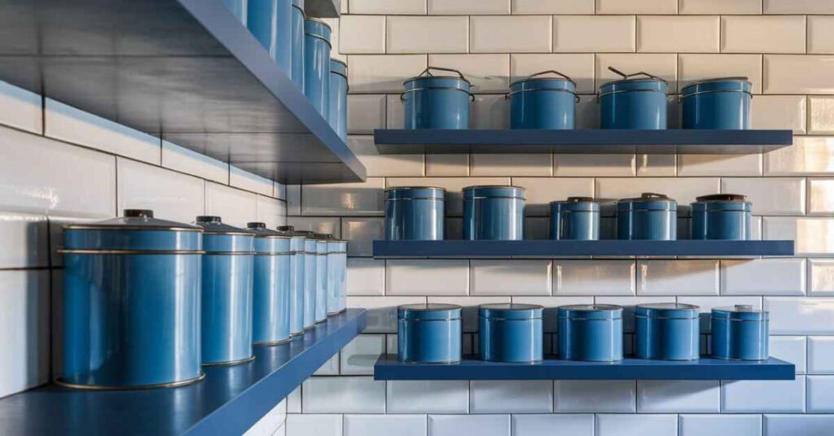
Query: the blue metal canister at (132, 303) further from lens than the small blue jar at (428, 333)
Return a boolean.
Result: False
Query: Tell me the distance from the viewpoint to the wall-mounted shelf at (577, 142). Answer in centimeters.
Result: 171.5 cm
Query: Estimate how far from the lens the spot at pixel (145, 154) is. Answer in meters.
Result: 1.181 m
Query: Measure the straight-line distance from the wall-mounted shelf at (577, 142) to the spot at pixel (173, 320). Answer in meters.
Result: 0.964 m
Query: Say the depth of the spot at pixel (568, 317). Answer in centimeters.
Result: 172.2 cm
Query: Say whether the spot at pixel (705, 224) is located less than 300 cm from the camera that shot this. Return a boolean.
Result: True
